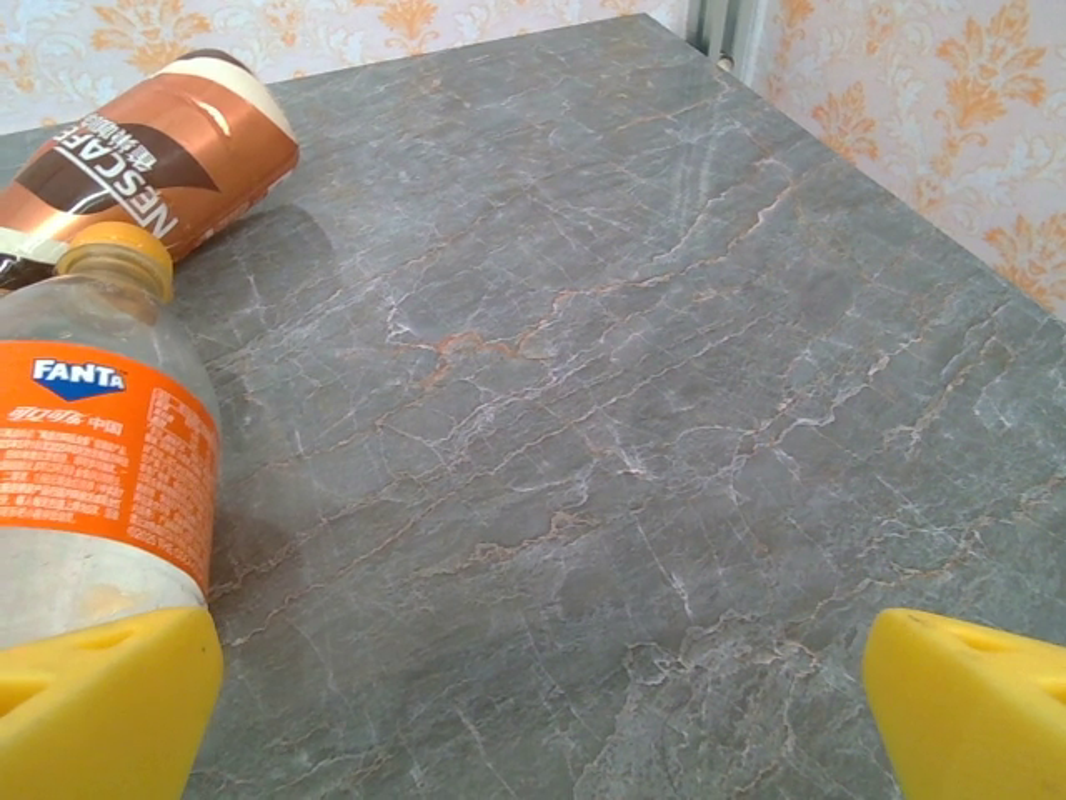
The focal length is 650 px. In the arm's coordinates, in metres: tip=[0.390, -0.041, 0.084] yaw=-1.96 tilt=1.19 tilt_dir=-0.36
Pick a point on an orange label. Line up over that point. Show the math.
Orange label: at (109, 445)
Going straight down, the gripper lands at: (563, 760)
Gap right in the picture ≈ -0.092 m
Gap up in the picture ≈ 0.047 m
Picture right, in the arm's axes = (cos(yaw), sin(yaw)) = (cos(-1.96), sin(-1.96)) = (-0.379, -0.925)
Picture up, in the arm's axes = (-sin(yaw), cos(yaw)) = (0.925, -0.379)
Move = gap right × picture right + gap up × picture up = -0.092 × (-0.379, -0.925) + 0.047 × (0.925, -0.379) = (0.078, 0.067) m
Goal = tip + move = (0.390, -0.041) + (0.078, 0.067) = (0.468, 0.026) m
Length of the move = √(0.078² + 0.067²) = 0.103 m
Lined up already (within 0.02 m)? 0.103 ≥ 0.02, so no
